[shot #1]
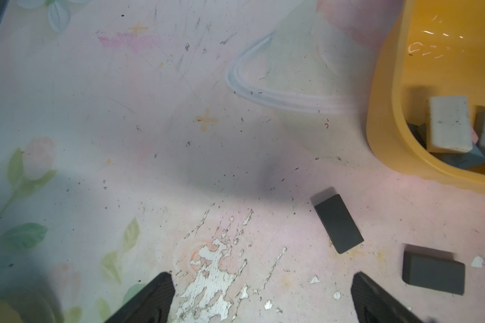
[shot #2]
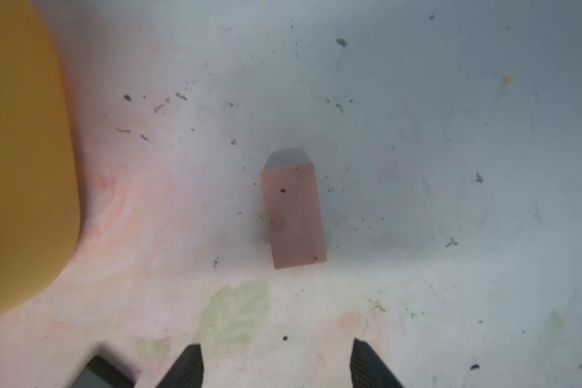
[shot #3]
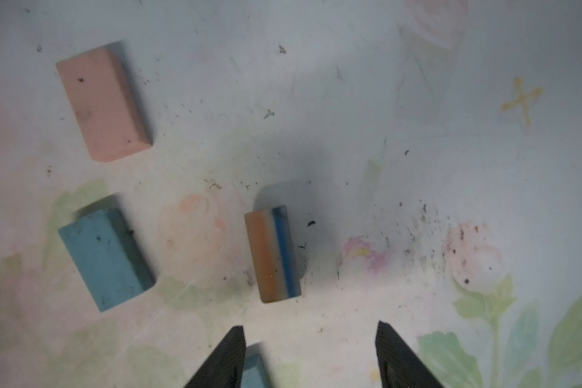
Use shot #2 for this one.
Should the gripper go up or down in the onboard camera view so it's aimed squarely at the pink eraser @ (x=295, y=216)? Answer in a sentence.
Per the wrist feed, pointing the jaws at the pink eraser @ (x=295, y=216) needs a move up.
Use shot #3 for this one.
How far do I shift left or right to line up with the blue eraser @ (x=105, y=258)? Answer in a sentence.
Relative to the jaws, the side-to-side position of the blue eraser @ (x=105, y=258) is 4.0 inches left.
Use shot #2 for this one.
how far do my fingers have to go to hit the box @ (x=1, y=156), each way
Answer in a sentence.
The TCP reaches the box @ (x=1, y=156) after a tool-frame translation of 3.4 inches left, 2.3 inches up and 0.8 inches forward.
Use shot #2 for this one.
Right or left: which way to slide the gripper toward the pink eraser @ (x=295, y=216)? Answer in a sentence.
Measured against the claw, the pink eraser @ (x=295, y=216) lies right.
